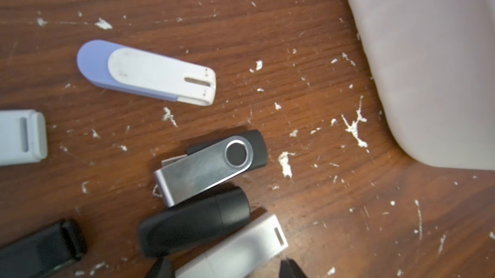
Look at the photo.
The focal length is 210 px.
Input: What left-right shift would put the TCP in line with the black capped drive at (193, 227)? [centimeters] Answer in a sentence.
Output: The left/right displacement of the black capped drive at (193, 227) relative to the tool tip is 1.5 cm to the left.
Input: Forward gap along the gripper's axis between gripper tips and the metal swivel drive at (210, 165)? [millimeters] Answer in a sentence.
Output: In the pointing direction, the distance still to close between the jaws and the metal swivel drive at (210, 165) is 19 mm.
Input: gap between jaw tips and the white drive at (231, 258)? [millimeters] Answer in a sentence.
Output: The gap between the jaw tips and the white drive at (231, 258) is about 6 mm.
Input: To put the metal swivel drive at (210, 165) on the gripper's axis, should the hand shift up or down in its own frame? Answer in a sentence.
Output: For pointing at the metal swivel drive at (210, 165), the required vertical shift in the gripper frame is up.
